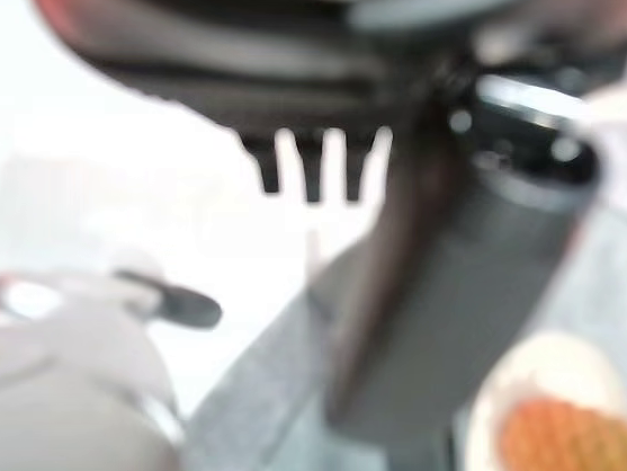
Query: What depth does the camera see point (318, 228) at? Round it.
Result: ~64 cm
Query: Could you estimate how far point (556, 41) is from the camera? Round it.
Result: ~4 cm
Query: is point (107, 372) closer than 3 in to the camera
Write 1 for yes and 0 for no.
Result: 0
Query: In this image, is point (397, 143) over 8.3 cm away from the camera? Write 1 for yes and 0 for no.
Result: 0
